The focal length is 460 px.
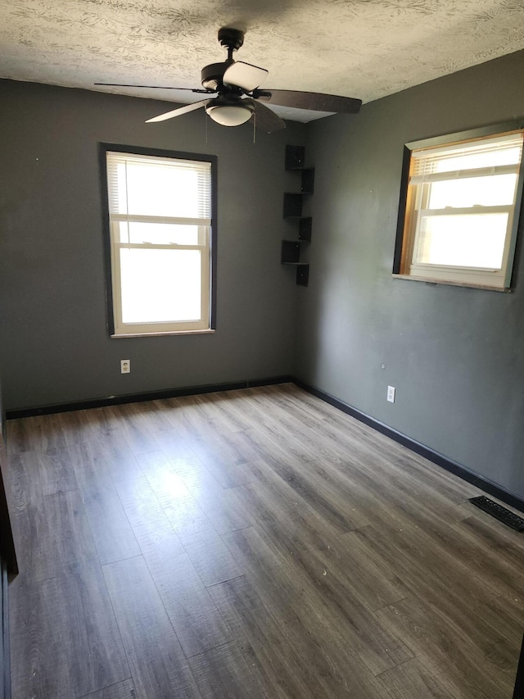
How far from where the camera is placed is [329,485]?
112 inches

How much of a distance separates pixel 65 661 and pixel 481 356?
2.58 meters

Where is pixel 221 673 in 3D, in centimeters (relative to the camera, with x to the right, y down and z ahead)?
(-14, 111, 159)

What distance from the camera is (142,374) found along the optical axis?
4133mm

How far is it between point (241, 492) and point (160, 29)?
99.5 inches

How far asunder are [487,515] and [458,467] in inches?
17.7

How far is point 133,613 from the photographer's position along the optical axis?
184cm

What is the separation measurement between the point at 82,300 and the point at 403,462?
108 inches

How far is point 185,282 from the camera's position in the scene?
4164 millimetres

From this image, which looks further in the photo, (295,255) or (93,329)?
(295,255)

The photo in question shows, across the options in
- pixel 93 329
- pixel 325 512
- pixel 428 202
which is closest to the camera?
pixel 325 512

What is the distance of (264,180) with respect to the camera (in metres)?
4.28

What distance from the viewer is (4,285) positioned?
11.4ft

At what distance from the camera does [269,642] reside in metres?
1.73

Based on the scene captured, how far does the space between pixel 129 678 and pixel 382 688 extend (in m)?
0.85

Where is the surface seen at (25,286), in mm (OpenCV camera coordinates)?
(-1807, -482, 3547)

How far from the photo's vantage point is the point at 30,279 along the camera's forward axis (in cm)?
355

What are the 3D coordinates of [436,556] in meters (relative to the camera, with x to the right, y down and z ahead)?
(0.84, 0.99, 2.23)

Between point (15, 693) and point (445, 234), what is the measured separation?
318 centimetres

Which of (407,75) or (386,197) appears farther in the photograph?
(386,197)

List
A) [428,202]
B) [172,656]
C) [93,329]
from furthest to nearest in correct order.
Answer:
[93,329] > [428,202] > [172,656]

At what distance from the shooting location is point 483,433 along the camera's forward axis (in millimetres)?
2850
